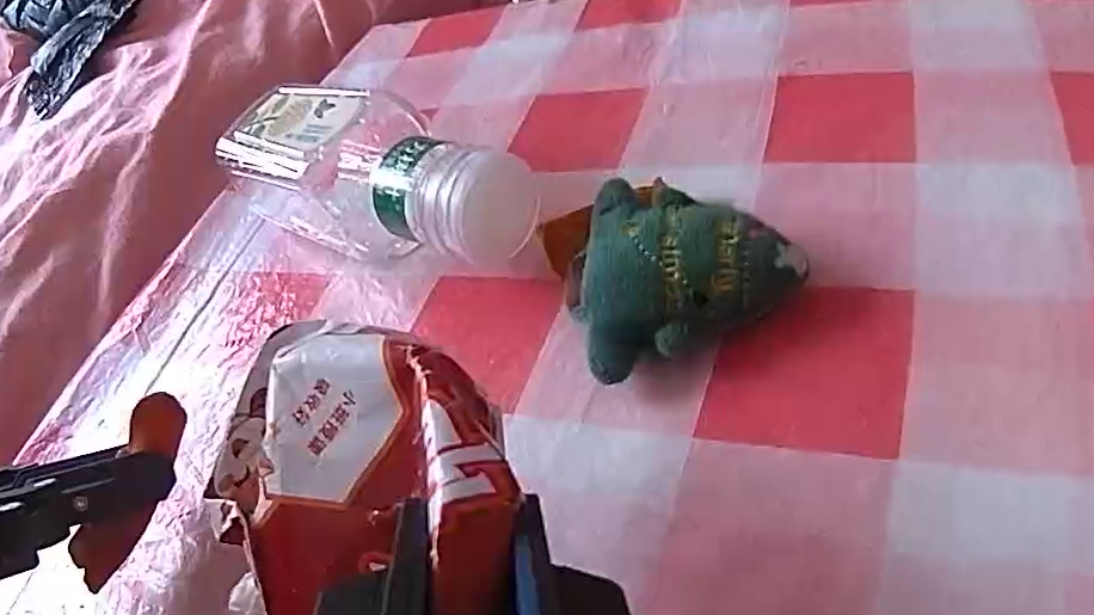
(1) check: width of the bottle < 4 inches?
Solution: Yes.
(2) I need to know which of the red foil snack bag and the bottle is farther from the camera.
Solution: The bottle.
